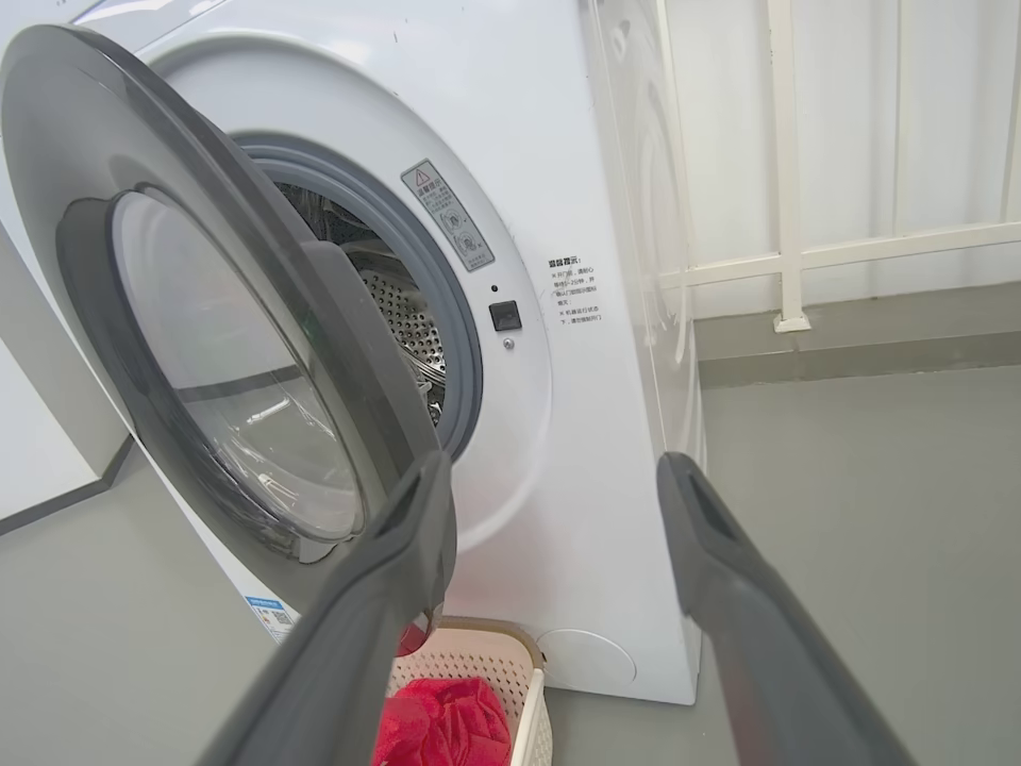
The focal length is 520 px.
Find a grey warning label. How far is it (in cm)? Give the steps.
Position in the image: (425, 182)
Opposite edges: (414, 166), (484, 265)
Span in pixels = √((484 - 414)² + (265 - 166)²) = 121 px
True span ≈ 7.9 cm
Distance from the camera = focal length × true span / span in pixels = 520 × 7.9 / 121 = 34.0 cm
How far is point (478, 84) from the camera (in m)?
0.30
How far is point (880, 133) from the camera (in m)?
0.86
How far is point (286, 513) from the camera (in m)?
0.50
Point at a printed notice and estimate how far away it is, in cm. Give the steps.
Position in the image: (572, 275)
Opposite edges: (570, 256), (580, 324)
Span in pixels = √((580 - 570)² + (324 - 256)²) = 69 px
True span ≈ 4.4 cm
Distance from the camera = focal length × true span / span in pixels = 520 × 4.4 / 69 = 33.2 cm
